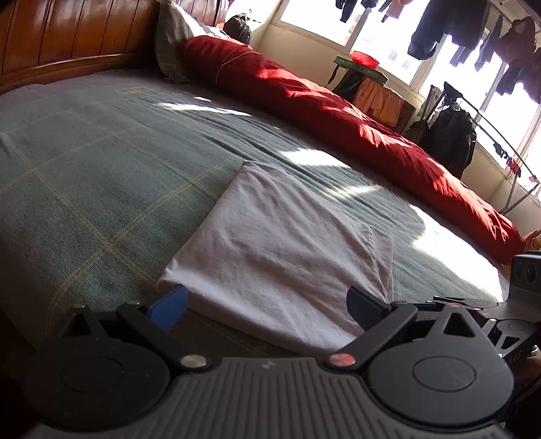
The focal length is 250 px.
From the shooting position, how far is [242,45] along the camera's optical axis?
812 mm

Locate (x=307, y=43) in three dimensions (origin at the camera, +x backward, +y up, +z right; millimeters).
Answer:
(-1915, 1750, 386)

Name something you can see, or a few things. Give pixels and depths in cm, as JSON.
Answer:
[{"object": "green checked bed cover", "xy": [88, 176], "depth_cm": 23.5}, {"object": "white garment", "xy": [284, 250], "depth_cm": 22.5}, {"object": "long red duvet", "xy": [355, 132], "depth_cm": 69.8}]

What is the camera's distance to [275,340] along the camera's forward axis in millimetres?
180

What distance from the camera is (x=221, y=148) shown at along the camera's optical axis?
1.340ft

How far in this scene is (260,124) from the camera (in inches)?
24.04

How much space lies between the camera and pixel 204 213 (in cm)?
26.9

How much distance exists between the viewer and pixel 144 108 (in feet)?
1.413

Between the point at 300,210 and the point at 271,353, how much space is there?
0.152 metres

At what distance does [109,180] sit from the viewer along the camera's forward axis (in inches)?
9.67

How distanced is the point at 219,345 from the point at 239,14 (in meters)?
2.007

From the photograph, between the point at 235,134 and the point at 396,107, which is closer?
the point at 235,134

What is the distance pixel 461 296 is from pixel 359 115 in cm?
84.1

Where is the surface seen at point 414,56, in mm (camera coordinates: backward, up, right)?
(-1542, 1492, 1297)

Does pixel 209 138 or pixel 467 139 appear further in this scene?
pixel 467 139

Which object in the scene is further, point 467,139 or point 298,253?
point 467,139

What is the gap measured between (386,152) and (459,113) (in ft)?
4.163

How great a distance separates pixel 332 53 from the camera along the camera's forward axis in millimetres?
1895
